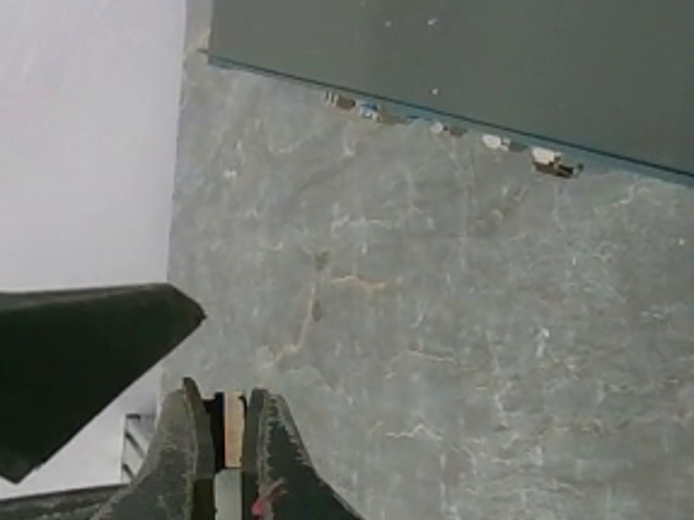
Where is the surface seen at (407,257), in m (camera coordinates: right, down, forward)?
(0.025, -0.001, 0.415)

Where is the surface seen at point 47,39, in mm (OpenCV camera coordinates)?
(-245, -179, 753)

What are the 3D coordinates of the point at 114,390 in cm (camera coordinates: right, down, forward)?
(-5.9, 3.3, 23.6)

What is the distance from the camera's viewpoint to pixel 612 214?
0.307m

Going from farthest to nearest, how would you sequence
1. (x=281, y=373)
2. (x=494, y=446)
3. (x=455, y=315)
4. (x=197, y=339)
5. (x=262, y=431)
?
1. (x=197, y=339)
2. (x=281, y=373)
3. (x=455, y=315)
4. (x=494, y=446)
5. (x=262, y=431)

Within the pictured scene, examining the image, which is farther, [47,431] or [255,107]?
[255,107]

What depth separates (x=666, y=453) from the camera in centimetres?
28.1

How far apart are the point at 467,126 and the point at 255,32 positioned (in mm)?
199

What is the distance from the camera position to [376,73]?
35.9 centimetres

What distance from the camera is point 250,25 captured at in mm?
480

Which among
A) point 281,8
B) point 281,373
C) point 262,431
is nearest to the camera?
point 262,431

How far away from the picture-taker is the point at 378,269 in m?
0.439

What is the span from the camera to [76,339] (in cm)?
22.5

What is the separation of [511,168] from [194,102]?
396 mm

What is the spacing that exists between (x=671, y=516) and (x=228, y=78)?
44.1 cm

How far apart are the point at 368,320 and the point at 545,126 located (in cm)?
19.1

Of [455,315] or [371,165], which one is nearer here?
[455,315]

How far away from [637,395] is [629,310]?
0.026 metres

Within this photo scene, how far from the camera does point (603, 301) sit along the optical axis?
308 mm

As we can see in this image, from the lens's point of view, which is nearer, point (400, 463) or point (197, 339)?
point (400, 463)

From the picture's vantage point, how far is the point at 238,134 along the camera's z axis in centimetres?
61.0

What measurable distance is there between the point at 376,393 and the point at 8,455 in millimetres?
219

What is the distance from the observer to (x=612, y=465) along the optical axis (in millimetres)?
300
